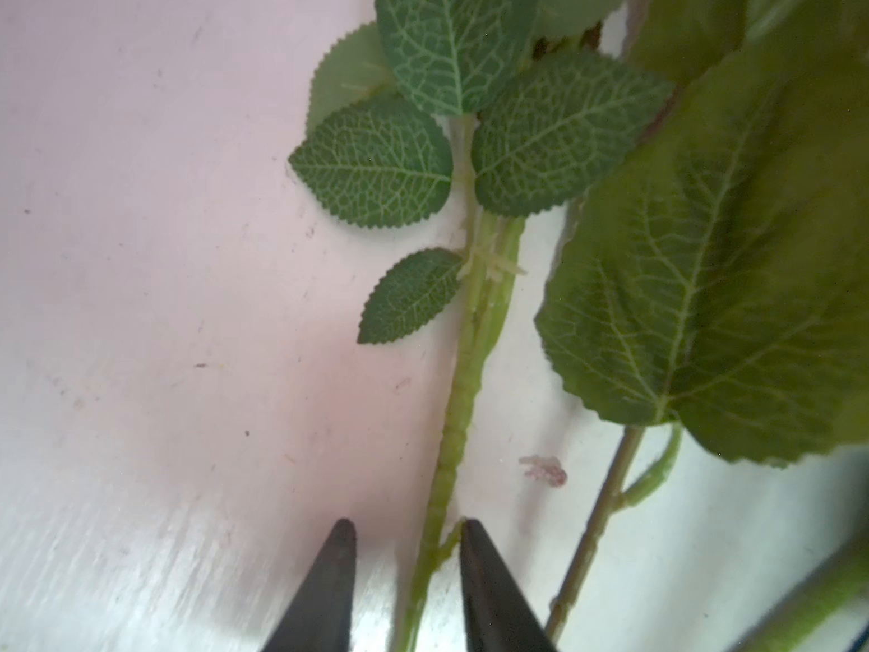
In terms of distance from the camera, is the thin stem at (849, 570) closer or farther than the large green leaf at (370, 161)?
[1] farther
[2] closer
Answer:
[1] farther
Does the big leaf at (740, 311) need moving right or left to be centred horizontally in the frame?
[1] left
[2] right
Answer:
[1] left
Can you tell if the thin stem at (849, 570) is to the left of your hand?
[1] Yes
[2] No
Answer:
[2] No
Taking the big leaf at (740, 311) as the reference point, is the large green leaf at (370, 161) to the right or to the left in the picture?
[1] right
[2] left
Answer:
[2] left
Which way in the image, up or down, should the robot move the big leaf at (740, 311) to put it at the large green leaf at (370, 161)?
[1] down
[2] up
Answer:
[2] up
